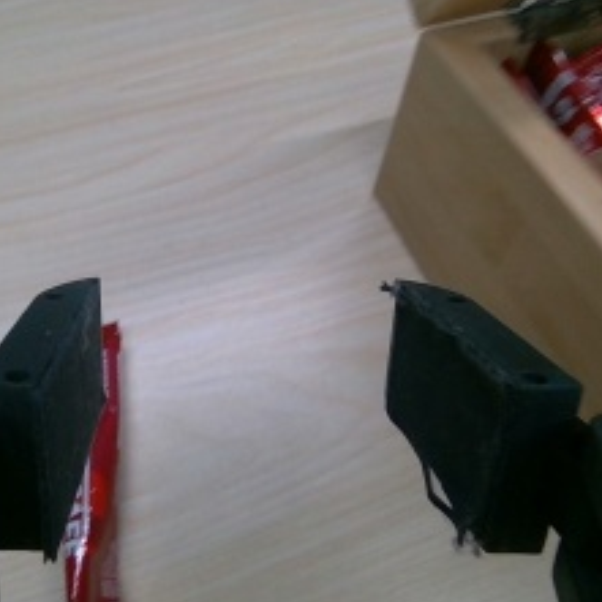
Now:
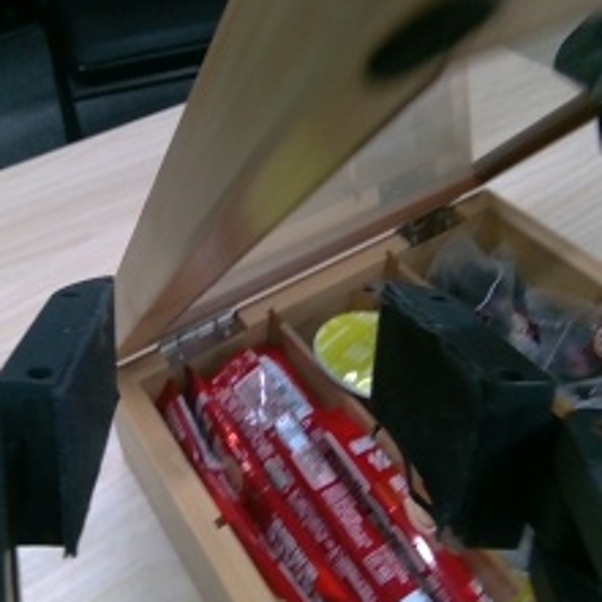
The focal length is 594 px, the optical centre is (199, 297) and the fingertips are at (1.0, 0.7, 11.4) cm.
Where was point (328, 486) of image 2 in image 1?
out of view
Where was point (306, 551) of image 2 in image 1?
out of view
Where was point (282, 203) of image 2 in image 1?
out of view
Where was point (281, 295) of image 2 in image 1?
out of view
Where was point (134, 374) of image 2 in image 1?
[470, 36]
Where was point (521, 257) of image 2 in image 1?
out of view
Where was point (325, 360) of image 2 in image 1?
out of view
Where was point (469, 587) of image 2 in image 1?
out of view
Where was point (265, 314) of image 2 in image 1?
out of view
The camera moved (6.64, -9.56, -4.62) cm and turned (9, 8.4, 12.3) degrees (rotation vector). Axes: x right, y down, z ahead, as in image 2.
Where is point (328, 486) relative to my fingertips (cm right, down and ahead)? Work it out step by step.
In image 1: out of view, so can't triangulate
Estimated depth ≈ 21.5 cm
Right of the camera = (x − centre x) × depth / focal length = (328 − 199) × 21.5 / 594 = 4.7 cm
Down from the camera = (y − centre y) × depth / focal length = (486 − 297) × 21.5 / 594 = 6.8 cm
Offset = (right, down, depth) − fingertips = (4.7, 6.8, 21.5) − (1.0, 0.7, 11.4) = (3.7, 6.1, 10.1) cm
Between the fingers? no
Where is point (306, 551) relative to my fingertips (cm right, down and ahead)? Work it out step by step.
In image 1: out of view, so can't triangulate
Estimated depth ≈ 20.1 cm
Right of the camera = (x − centre x) × depth / focal length = (306 − 199) × 20.1 / 594 = 3.6 cm
Down from the camera = (y − centre y) × depth / focal length = (551 − 297) × 20.1 / 594 = 8.6 cm
Offset = (right, down, depth) − fingertips = (3.6, 8.6, 20.1) − (1.0, 0.7, 11.4) = (2.6, 7.9, 8.7) cm
Between the fingers? no
